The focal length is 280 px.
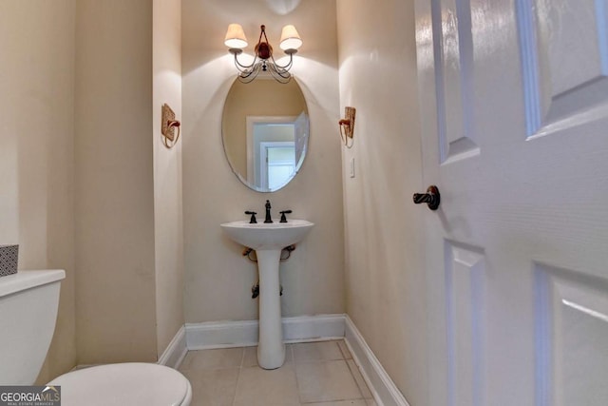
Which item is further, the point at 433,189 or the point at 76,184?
the point at 76,184

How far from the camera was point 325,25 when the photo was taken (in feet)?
6.68

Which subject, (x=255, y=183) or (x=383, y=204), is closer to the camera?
(x=383, y=204)

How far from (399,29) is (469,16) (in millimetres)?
597

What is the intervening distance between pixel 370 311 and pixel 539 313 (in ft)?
3.76

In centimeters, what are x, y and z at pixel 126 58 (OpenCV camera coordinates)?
(-90, -74, 144)

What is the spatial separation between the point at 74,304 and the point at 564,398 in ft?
5.91

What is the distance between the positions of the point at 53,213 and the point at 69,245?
188mm

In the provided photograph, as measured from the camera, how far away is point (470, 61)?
1.76 feet

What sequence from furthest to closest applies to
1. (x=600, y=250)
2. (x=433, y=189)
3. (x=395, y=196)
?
(x=395, y=196)
(x=433, y=189)
(x=600, y=250)

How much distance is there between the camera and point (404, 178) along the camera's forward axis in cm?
105

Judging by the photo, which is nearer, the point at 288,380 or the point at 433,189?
the point at 433,189

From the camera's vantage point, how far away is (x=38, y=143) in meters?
1.17

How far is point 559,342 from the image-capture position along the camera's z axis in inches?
14.8

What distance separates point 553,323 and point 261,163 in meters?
1.77

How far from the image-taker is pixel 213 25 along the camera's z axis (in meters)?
1.96

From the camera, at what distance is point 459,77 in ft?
1.89

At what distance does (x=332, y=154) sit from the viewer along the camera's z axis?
6.64 feet

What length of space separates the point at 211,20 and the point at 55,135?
4.17ft

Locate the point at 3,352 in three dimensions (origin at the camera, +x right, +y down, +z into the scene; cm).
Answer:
(-81, 40, 76)

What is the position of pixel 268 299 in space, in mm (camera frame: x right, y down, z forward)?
(-214, 583, 1700)

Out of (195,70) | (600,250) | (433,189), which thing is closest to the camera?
(600,250)

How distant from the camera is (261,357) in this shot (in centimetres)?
165
